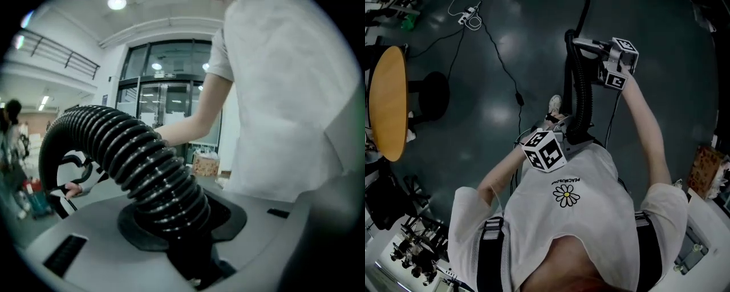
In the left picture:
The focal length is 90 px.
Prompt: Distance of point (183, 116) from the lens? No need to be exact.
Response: Around 2.4 m.

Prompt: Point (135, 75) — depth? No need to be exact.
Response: It's 2.4 m away.

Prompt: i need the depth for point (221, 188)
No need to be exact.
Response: Estimated at 1.6 m.

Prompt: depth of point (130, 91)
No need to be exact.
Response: 2.4 m or so.

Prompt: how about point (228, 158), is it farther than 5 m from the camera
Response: No.

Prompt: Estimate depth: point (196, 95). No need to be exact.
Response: It's 2.3 m away.

